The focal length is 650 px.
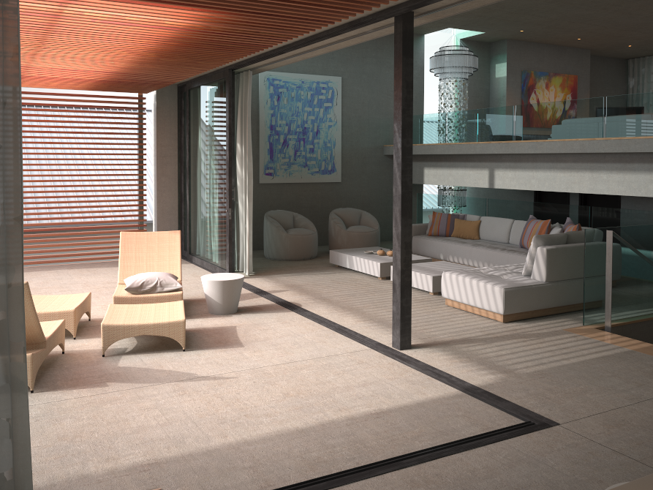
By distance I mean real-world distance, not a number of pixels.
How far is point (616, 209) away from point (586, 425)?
5949 millimetres

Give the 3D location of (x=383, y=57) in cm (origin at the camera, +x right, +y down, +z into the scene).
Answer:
(115, -379, 1277)

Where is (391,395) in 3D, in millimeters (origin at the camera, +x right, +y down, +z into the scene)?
(467, 1068, 4746)

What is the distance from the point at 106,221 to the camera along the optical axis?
35.0 ft

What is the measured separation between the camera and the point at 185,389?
4.86 m

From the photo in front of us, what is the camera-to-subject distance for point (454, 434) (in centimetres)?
410

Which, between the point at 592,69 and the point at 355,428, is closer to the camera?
the point at 355,428

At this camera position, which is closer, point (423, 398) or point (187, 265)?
point (423, 398)

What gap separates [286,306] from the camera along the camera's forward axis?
743 cm

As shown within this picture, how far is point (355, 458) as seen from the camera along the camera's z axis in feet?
12.4

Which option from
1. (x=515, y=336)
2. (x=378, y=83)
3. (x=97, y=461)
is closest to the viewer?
(x=97, y=461)

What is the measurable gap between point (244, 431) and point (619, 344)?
12.0 feet

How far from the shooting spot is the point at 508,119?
1020cm

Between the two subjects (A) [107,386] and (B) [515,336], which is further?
(B) [515,336]

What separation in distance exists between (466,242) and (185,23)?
6184 millimetres

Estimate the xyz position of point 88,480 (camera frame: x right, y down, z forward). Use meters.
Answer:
(-1.25, 1.22, 3.53)

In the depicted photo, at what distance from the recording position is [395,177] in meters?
5.63

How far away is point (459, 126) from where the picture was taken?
11.2 meters

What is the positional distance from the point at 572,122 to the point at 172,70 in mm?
5604

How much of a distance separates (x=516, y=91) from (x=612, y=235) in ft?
27.4

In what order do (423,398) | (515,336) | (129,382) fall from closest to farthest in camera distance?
(423,398) < (129,382) < (515,336)

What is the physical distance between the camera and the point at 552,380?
4989 millimetres

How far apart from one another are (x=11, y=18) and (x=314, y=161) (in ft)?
32.9
